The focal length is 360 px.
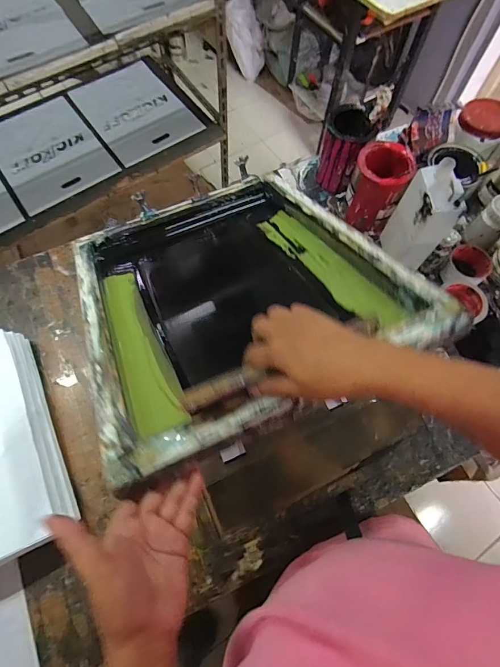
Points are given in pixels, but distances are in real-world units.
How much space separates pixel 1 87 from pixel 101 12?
401 millimetres

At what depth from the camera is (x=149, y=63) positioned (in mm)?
1585

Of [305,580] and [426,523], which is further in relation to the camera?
[426,523]

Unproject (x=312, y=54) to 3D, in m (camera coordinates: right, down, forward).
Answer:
(0.331, -1.484, 1.909)

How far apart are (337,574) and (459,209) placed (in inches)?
22.02

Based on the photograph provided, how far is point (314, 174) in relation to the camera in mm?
881

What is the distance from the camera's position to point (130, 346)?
1.829ft

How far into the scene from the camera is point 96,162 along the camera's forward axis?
1.36m

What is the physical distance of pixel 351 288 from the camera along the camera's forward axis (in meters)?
0.56

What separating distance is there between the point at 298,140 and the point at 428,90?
0.73 metres

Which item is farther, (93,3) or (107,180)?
(107,180)

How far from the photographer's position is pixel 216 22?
114.0 centimetres

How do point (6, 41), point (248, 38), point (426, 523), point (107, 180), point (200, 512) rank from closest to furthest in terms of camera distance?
point (200, 512), point (6, 41), point (107, 180), point (426, 523), point (248, 38)

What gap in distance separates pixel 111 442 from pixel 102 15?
1.30m

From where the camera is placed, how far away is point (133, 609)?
0.29 meters

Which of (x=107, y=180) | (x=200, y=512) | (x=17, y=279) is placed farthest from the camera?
(x=107, y=180)

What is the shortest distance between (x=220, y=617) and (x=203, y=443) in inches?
28.74

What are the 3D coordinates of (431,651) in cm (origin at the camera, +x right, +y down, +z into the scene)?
(10.8, 19.0, 21.4)

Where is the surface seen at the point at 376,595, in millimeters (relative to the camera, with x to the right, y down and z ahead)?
(99, 204, 280)

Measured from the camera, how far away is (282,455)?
148.3 centimetres

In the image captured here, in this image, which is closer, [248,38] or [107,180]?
[107,180]

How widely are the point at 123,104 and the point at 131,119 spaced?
9.0 cm

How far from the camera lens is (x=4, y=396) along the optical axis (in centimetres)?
60.5
